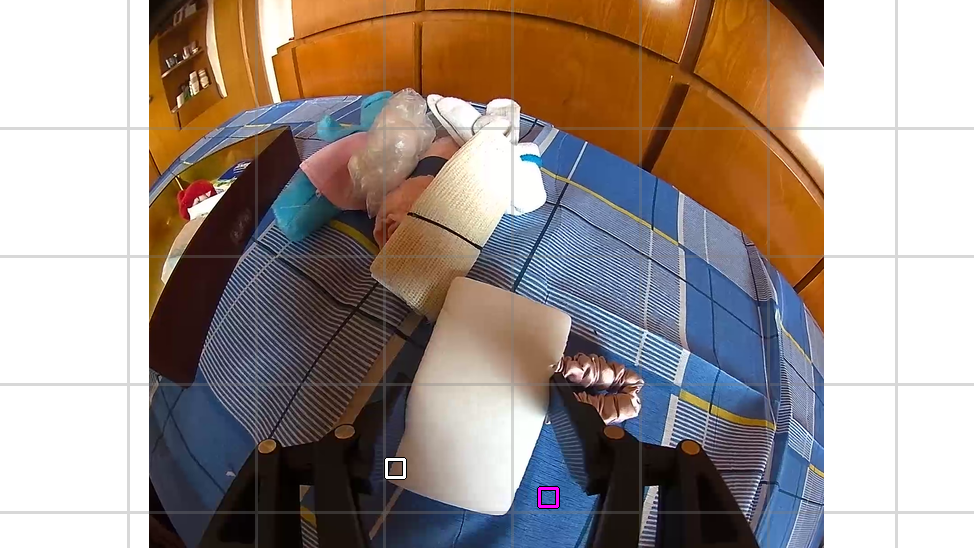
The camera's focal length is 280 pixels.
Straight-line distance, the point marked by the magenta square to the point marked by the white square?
7.5 cm

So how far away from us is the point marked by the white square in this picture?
9.2 cm

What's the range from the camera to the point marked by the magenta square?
10.0 cm

